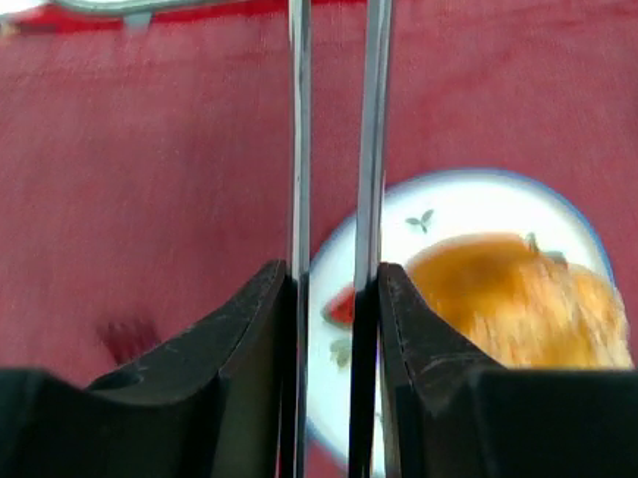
Along the viewing direction, how far away is point [166, 75] in centimetres? No need to be exact. Number only.
28
I want to know how far point [515, 225] is from point [15, 258]. Use centimetres. No need to be exact. Number only.
28
I need to know which of point [515, 225] and point [66, 13] is farther from the camera.
point [515, 225]
Calculate the distance from point [77, 145] to point [333, 27]. Use centimetres. No need to be exact. Number only.
14
How far would I have to move to get from point [66, 13] to point [166, 75] in a straight line in centimetres? No need to be exact. Number only.
5
Check whether the distance from the camera to point [187, 113] exceeds 54 cm. Write 1 for yes and 0 for no.
0
For this image, determine the depth of point [15, 258]. Use centimetres. No need to be exact. Number only.
31
